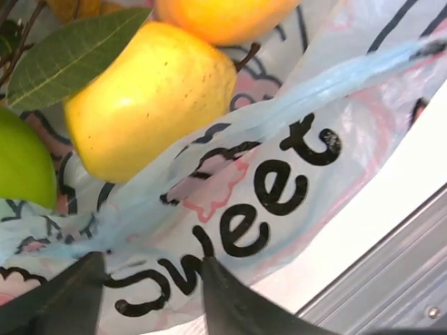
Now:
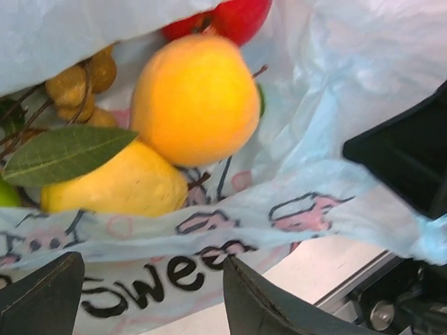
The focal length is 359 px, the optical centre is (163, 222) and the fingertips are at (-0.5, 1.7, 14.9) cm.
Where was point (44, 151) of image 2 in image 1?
[46, 62]
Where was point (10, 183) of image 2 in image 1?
[18, 112]
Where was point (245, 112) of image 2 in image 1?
out of view
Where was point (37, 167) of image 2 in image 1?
[43, 83]
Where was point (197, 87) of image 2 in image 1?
out of view
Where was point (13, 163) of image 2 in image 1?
[14, 87]
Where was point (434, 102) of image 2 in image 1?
out of view
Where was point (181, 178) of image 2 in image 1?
[224, 56]
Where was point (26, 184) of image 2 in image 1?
[36, 107]
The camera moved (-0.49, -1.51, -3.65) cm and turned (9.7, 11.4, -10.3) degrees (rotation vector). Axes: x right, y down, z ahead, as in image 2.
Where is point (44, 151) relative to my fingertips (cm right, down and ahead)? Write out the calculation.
Same point in image 1: (46, 62)
Lens distortion: small
Corrected for the turn = (46, 62) rotated by (-9.7, -11.4, 10.3) degrees = (-2, 96)
Parallax in y = 96 - 151 = -55 px
Pixels from centre = 96 - 222 = -126 px
Depth = (focal length × move down - pixels from centre × move ahead) / parallax = (359 × (-1.51) - (-126) × (-3.65)) / (-55) = (-542.09 - 459.9) / (-55) = -1001.99 / (-55) = 18.2 cm
Right of the camera = (x - centre x) × depth / focal length = (44 - 163) × 18.2 / 359 = -6.0 cm
Down from the camera = (y - centre y) × depth / focal length = (151 - 222) × 18.2 / 359 = -3.6 cm
Offset = (right, down, depth) - fingertips = (-6.0, -3.6, 18.2) - (-0.5, 1.7, 14.9) = (-5.5, -5.3, 3.3) cm
Between the fingers? no
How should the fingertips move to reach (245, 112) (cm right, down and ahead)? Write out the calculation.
Same point in image 1: out of view, so can't triangulate
Depth ≈ 20.3 cm
Right of the camera = (x - centre x) × depth / focal length = (245 - 163) × 20.3 / 359 = 4.6 cm
Down from the camera = (y - centre y) × depth / focal length = (112 - 222) × 20.3 / 359 = -6.2 cm
Offset = (right, down, depth) - fingertips = (4.6, -6.2, 20.3) - (-0.5, 1.7, 14.9) = (5.1, -7.9, 5.4) cm
Between the fingers? no
